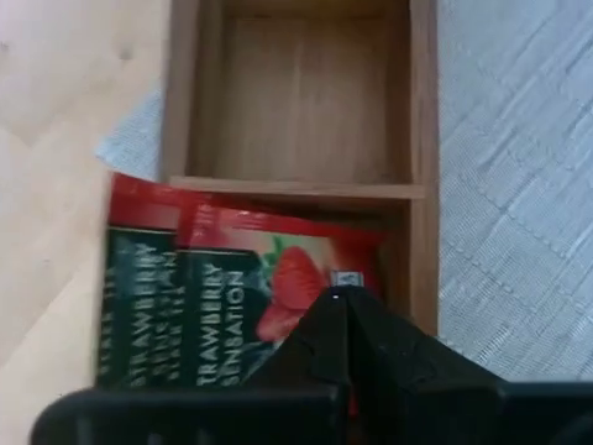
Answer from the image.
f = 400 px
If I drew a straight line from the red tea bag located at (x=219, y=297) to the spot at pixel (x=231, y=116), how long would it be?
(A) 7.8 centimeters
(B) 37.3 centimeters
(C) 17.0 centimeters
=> A
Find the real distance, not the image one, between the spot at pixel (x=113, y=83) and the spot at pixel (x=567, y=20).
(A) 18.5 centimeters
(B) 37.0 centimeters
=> A
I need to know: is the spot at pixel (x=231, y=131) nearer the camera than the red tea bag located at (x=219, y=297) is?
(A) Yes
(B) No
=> B
